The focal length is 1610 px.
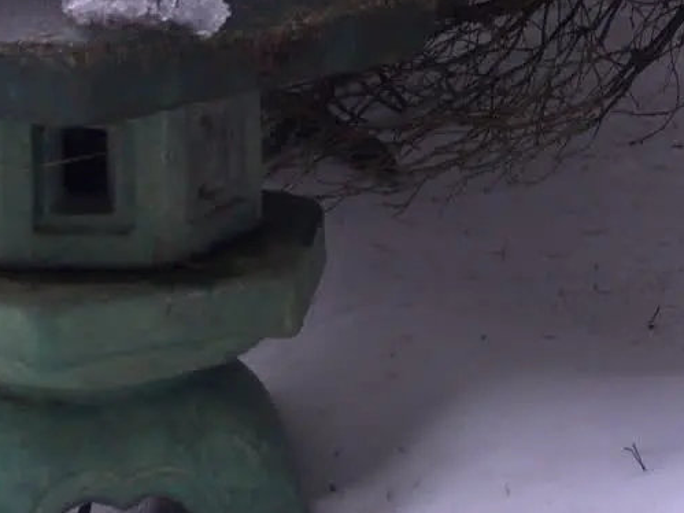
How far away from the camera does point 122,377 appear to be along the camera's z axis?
2.84 m

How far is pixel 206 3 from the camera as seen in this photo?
248cm

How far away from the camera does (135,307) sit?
109 inches

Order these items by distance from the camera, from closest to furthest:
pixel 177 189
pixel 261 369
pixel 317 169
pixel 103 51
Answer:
pixel 103 51 < pixel 177 189 < pixel 261 369 < pixel 317 169

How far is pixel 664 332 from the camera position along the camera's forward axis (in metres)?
3.73

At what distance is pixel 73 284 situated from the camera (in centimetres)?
278

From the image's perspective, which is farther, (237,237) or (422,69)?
(422,69)

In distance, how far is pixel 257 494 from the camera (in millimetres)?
2956

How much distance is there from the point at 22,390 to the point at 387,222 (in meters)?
1.53

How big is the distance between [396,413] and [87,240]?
31.7 inches

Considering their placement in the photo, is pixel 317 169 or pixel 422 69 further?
pixel 317 169

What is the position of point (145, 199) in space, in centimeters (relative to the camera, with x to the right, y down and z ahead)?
(-33, -10, 284)

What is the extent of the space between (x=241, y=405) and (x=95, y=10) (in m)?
0.87

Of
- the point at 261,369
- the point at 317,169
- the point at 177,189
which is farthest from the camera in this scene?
the point at 317,169

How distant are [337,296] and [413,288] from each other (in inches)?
7.3

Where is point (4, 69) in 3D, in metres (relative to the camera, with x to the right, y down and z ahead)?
(-0.48, -0.27, 2.39)

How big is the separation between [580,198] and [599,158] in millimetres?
231

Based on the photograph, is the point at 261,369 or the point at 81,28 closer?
the point at 81,28

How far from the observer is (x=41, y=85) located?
2396 millimetres

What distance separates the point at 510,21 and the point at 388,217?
2.85 feet

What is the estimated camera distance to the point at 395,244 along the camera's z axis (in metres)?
4.19

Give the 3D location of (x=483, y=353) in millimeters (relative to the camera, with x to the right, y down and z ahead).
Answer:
(307, 211, 3527)

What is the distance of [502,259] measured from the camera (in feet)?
13.6
